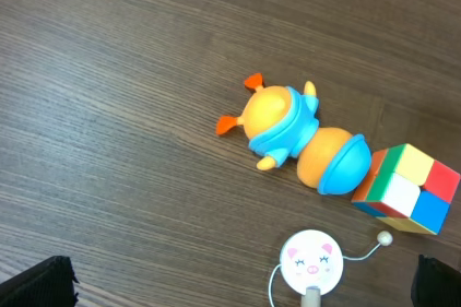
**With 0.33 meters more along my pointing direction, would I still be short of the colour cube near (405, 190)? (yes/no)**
No.

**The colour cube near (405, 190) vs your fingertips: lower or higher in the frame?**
Higher.

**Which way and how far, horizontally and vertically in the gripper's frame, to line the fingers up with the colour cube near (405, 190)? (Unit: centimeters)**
Right by 11.5 centimeters / down by 6.6 centimeters.

